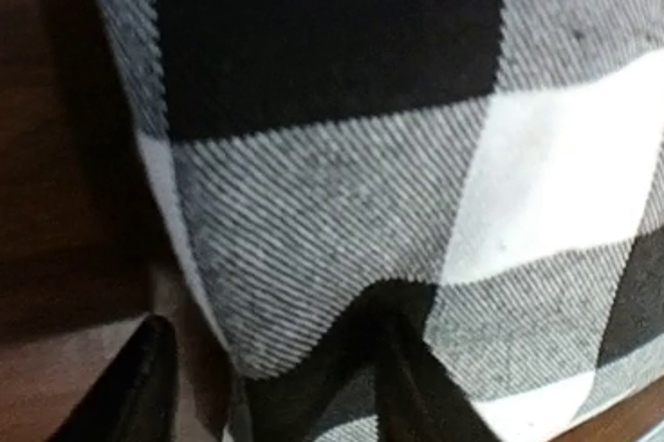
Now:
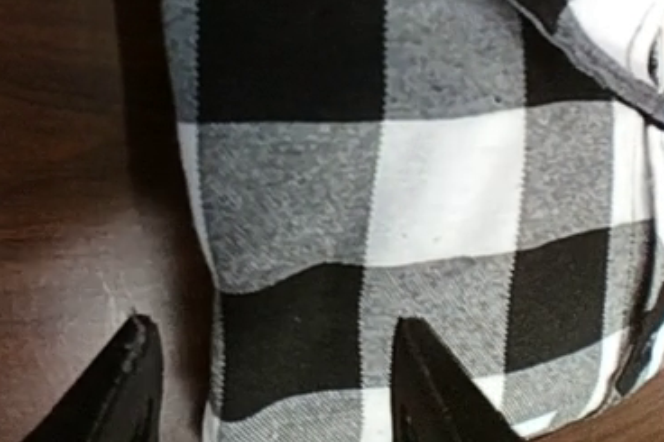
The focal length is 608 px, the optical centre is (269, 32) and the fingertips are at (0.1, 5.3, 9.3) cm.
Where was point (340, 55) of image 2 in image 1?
out of view
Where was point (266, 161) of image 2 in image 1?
[295, 181]
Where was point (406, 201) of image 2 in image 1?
[510, 201]
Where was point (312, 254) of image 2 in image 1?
[364, 276]
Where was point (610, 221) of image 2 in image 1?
out of view
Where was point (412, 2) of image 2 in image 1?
out of view
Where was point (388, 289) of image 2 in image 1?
[468, 305]
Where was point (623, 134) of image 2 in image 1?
out of view
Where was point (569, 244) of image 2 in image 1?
out of view
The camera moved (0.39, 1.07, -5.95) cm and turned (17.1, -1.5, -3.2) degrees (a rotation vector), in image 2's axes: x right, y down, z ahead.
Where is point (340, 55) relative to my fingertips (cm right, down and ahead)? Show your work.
Same point in image 1: out of view, so can't triangulate
Depth by eye ≈ 11.9 cm
Right of the camera = (x - centre x) × depth / focal length = (340 - 269) × 11.9 / 608 = 1.4 cm
Down from the camera = (y - centre y) × depth / focal length = (55 - 32) × 11.9 / 608 = 0.5 cm
From the fingertips = (right, down, depth) - fingertips = (1.4, 0.5, 11.9) - (0.1, 5.3, 9.3) = (1.3, -4.8, 2.6) cm
Would closing now pinch that exact spot? no
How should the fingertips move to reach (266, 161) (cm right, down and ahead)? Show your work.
Same point in image 1: (295, 181)
Lens distortion: small
Corrected for the turn = (295, 181) rotated by (-17.1, 1.5, 3.2) degrees = (301, 398)
Disparity in y = 398 - 161 = 237 px
Pixels from centre = 398 - 32 = 366 px
Depth = (focal length × move down - pixels from centre × move ahead) / disparity = (608 × 1.07 - 366 × (-5.95)) / 237 = (650.56 - (-2177.7)) / 237 = 2828.26 / 237 = 11.9 cm
Right of the camera = (x - centre x) × depth / focal length = (266 - 269) × 11.9 / 608 = -0.1 cm
Down from the camera = (y - centre y) × depth / focal length = (161 - 32) × 11.9 / 608 = 2.5 cm
From the fingertips = (right, down, depth) - fingertips = (-0.1, 2.5, 11.9) - (0.1, 5.3, 9.3) = (-0.2, -2.8, 2.6) cm
Would closing now pinch that exact spot? no
